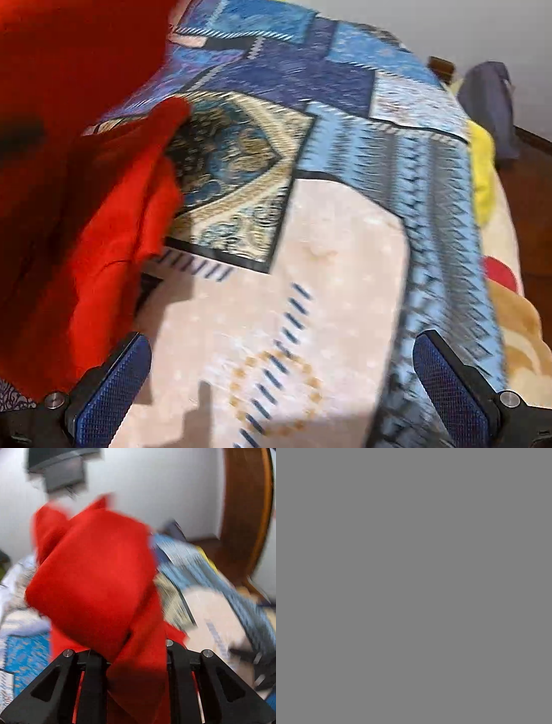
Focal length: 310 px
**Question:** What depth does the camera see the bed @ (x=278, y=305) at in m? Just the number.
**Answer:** 0.201

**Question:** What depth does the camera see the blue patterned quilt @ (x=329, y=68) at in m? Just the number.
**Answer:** 0.393

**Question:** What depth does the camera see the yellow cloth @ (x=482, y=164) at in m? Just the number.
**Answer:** 0.304

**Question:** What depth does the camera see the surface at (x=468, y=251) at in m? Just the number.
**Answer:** 0.230

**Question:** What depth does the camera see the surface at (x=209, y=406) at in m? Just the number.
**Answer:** 0.159

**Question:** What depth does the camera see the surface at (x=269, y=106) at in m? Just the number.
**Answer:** 0.303

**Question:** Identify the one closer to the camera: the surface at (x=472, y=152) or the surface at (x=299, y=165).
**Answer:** surface at (x=299, y=165)

